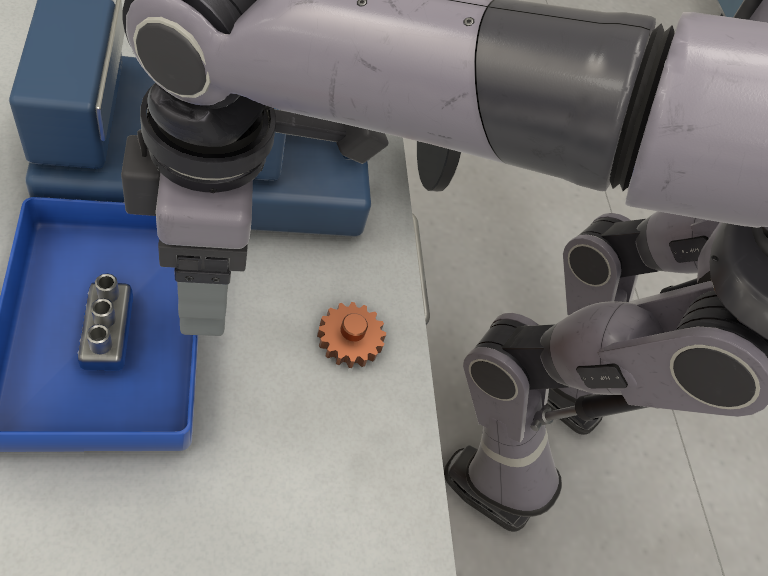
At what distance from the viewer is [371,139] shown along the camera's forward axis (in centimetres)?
41.3

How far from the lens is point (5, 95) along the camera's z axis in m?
0.672

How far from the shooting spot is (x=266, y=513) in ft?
1.691

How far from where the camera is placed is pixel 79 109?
0.530m

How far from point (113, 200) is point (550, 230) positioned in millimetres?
1452

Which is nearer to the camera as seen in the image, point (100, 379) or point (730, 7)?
point (100, 379)

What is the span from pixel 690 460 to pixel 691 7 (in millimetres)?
1784

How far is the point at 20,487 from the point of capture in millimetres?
491

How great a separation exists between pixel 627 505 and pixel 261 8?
144.9cm

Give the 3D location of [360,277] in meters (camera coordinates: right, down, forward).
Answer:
(-0.021, -0.009, 0.642)

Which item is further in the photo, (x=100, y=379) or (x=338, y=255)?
(x=338, y=255)

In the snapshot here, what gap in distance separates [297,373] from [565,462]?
43.23 inches

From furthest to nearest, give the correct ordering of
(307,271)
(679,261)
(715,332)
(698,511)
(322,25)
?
1. (698,511)
2. (679,261)
3. (715,332)
4. (307,271)
5. (322,25)

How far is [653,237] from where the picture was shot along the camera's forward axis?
1159 millimetres

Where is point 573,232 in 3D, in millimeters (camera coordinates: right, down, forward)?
(496, -145, 1900)

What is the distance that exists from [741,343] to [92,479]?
66.1 centimetres

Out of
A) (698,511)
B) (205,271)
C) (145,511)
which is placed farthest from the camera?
(698,511)

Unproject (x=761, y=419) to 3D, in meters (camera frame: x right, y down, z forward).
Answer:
(0.883, 0.307, 1.698)

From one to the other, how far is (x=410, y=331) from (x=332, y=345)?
75 mm

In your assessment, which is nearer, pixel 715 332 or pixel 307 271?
pixel 307 271

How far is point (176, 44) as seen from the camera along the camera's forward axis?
0.306 metres

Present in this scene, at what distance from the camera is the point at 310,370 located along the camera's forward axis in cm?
58.3

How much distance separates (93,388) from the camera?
536mm
